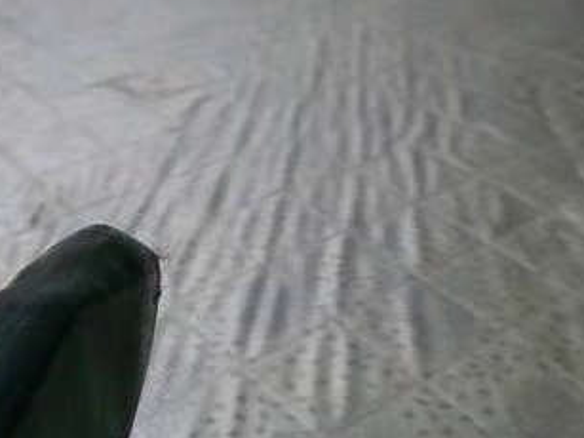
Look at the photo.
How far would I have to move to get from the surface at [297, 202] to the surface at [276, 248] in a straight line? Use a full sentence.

The actual distance between the surface at [297, 202] and the surface at [276, 248] is close to 8.4 cm.

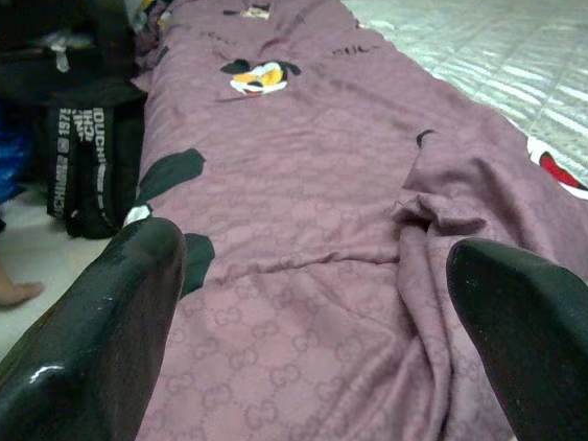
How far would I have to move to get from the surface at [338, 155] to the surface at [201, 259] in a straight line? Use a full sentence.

The actual distance between the surface at [338, 155] and the surface at [201, 259] is close to 20.6 cm.

